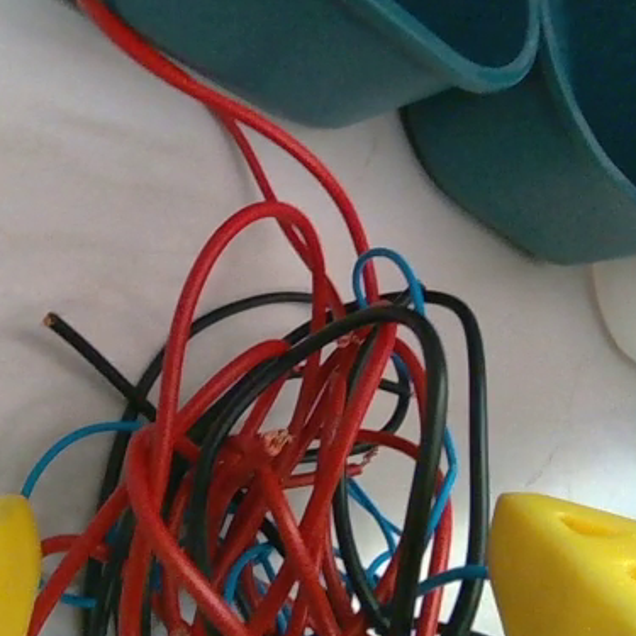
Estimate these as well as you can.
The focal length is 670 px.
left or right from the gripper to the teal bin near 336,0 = right
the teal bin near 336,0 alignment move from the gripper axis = 1.6 centimetres right, 6.4 centimetres up
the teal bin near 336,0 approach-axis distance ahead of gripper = 8.6 centimetres
